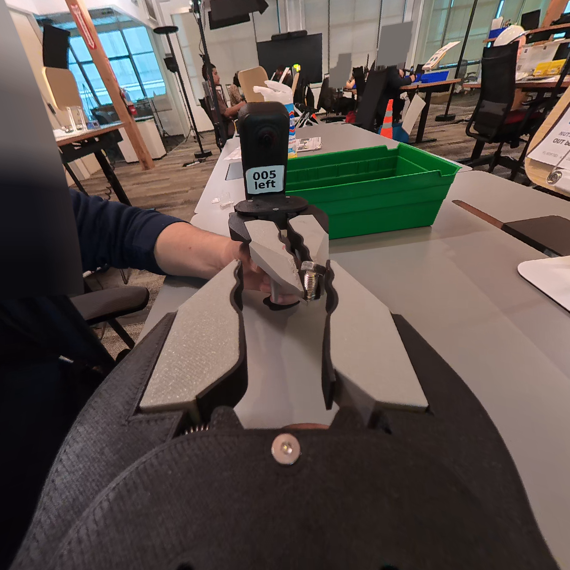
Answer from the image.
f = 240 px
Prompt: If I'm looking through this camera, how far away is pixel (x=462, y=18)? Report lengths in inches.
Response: 196.7 inches

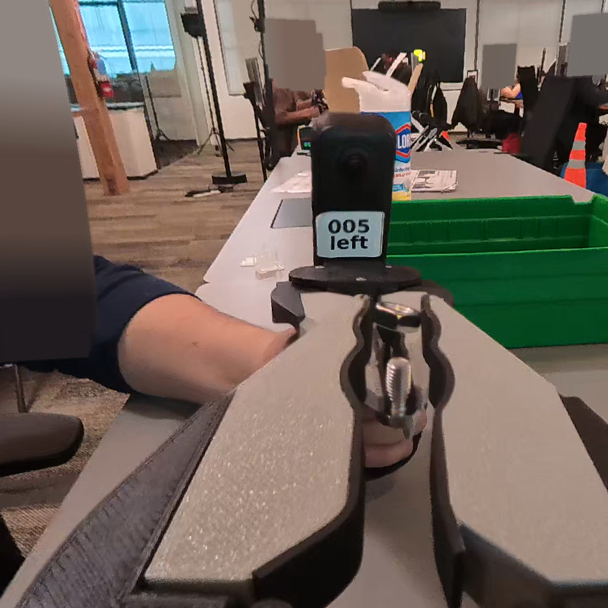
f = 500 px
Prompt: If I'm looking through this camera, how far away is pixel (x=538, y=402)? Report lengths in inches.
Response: 3.4 inches

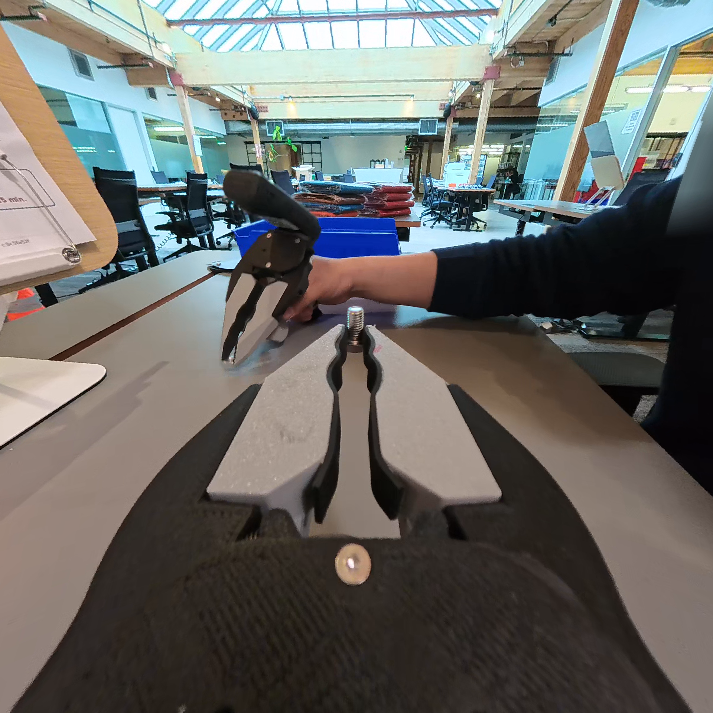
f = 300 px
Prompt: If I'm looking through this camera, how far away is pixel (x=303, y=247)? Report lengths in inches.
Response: 12.8 inches

